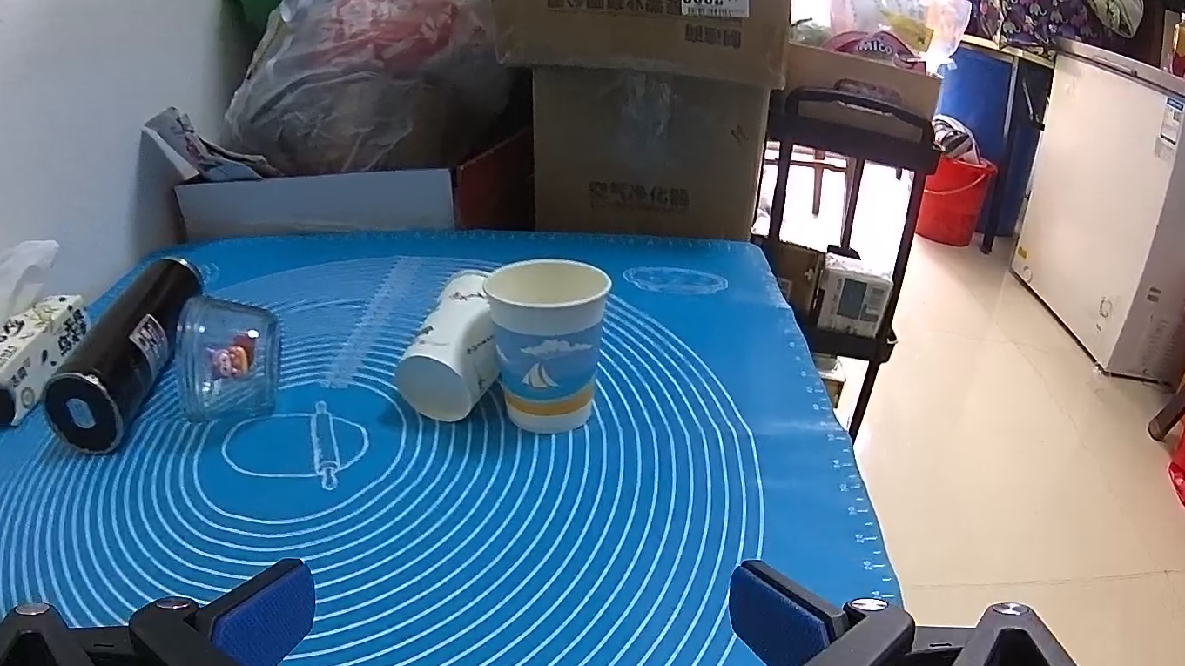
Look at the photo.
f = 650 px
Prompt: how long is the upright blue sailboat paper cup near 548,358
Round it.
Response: roughly 10 cm

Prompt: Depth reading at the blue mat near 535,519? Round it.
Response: roughly 33 cm

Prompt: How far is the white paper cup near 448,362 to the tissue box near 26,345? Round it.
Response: roughly 37 cm

